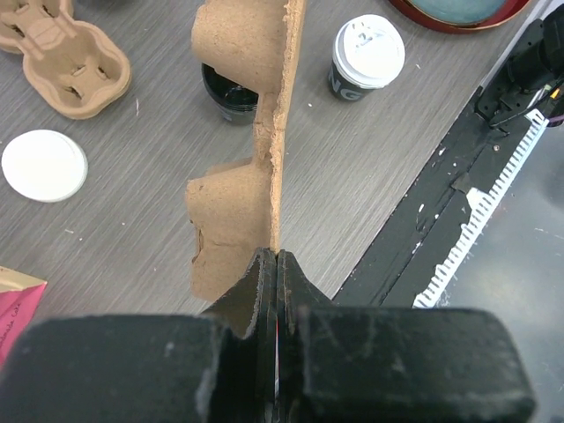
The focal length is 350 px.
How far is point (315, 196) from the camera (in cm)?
49.1
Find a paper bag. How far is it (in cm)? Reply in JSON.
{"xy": [22, 290], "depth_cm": 38.4}
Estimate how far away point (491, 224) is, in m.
0.523
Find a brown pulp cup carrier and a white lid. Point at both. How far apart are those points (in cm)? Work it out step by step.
Brown pulp cup carrier: pixel (75, 66), depth: about 44.2 cm
White lid: pixel (44, 163), depth: about 42.0 cm
Offset across the image: about 13.1 cm
Depth offset = 44.2 - 42.0 = 2.2 cm
Straight-line distance = sqrt(offset across the image^2 + depth offset^2) = sqrt(13.1^2 + 2.2^2) = 13.3 cm
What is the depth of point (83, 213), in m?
0.447
